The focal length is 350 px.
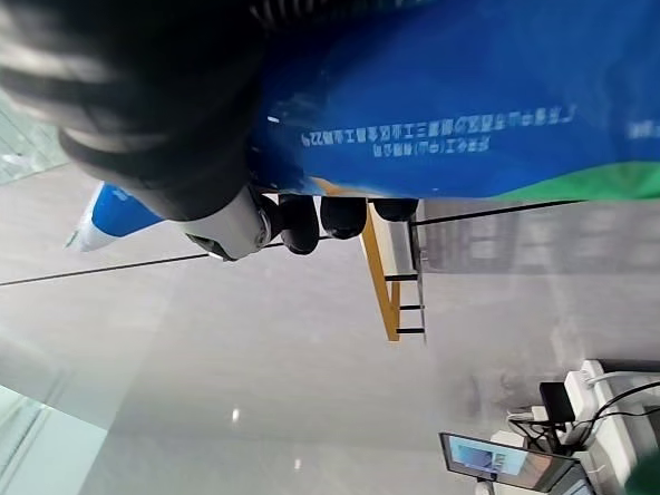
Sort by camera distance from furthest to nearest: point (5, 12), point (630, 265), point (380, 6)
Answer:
1. point (630, 265)
2. point (380, 6)
3. point (5, 12)

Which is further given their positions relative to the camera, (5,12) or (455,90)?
(455,90)

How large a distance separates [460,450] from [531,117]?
0.965 metres

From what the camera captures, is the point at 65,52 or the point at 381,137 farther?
the point at 381,137

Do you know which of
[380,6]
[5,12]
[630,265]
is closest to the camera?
[5,12]

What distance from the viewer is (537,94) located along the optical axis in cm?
6.6

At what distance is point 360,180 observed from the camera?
0.084 meters

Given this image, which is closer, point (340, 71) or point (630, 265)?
point (340, 71)

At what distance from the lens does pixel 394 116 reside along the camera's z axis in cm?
7.6

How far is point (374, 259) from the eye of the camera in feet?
1.128

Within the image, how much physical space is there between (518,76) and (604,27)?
13mm

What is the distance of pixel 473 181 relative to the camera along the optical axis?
3.03 inches

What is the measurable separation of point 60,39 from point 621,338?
26.64 inches

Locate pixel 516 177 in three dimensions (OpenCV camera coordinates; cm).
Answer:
(3.7, -1.4, 7.3)

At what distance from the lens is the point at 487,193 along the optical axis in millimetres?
79

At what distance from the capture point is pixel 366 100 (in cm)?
7.6

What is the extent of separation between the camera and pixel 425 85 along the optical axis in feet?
0.235

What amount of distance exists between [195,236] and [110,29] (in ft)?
0.179

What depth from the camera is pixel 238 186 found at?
0.261 ft

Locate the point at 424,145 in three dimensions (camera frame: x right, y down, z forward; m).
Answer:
(0.020, -0.021, 0.077)

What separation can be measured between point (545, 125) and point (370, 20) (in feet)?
0.120

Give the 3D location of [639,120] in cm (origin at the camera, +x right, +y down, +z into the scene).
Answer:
(5.1, -2.1, 6.1)

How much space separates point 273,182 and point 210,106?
38mm
